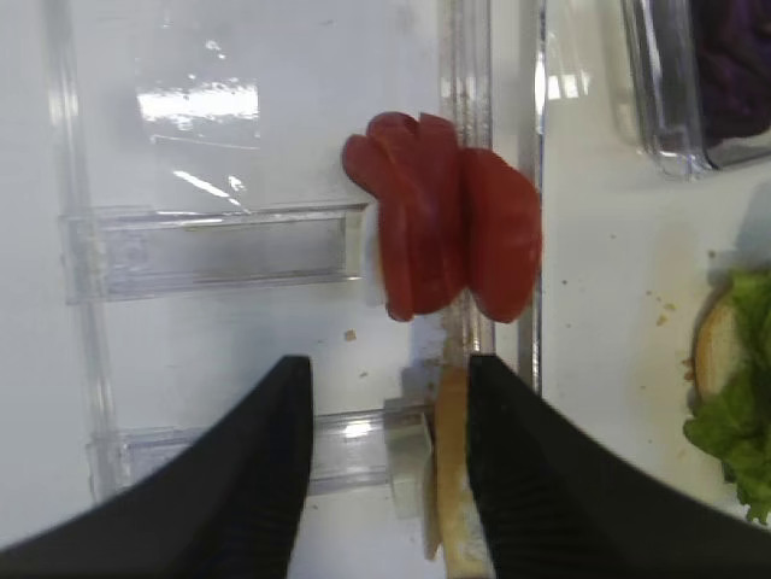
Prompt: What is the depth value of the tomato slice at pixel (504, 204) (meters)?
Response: 0.196

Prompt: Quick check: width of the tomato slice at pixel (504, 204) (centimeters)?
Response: 2.6

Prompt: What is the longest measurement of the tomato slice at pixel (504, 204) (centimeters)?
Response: 5.8

